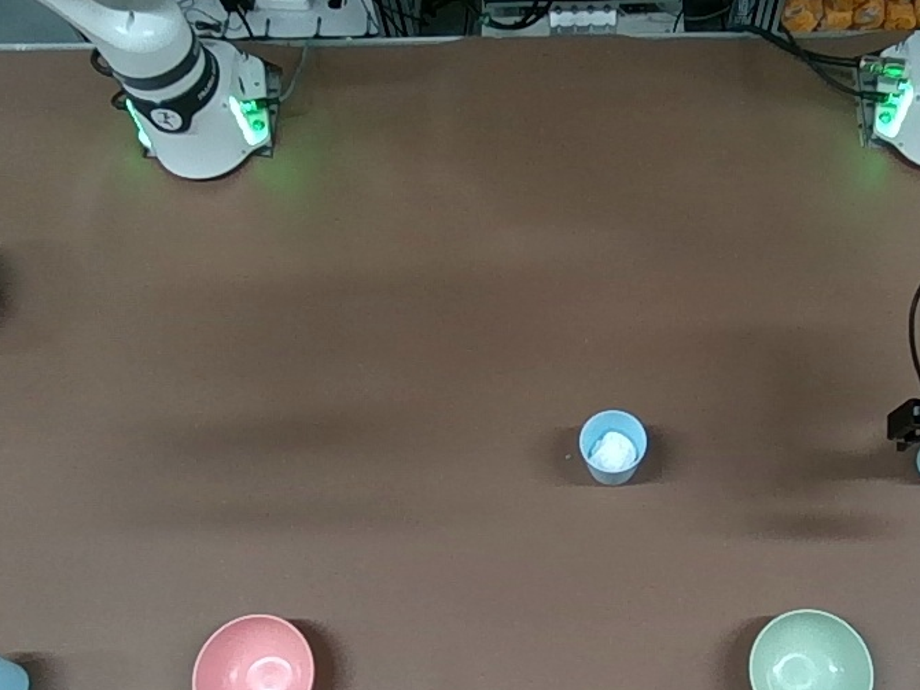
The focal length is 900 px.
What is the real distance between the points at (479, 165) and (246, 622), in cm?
69.1
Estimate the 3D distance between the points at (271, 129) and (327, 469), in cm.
53.7
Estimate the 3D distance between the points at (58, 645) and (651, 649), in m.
0.70
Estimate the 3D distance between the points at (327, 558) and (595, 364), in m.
0.42
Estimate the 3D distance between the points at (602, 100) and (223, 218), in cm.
56.4
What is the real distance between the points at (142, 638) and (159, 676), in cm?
5.3
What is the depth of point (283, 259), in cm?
123.2
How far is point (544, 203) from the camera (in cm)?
124.2
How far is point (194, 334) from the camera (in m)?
1.20
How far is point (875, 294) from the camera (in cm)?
119.3
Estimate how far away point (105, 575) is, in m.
1.09
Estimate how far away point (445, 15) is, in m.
2.37
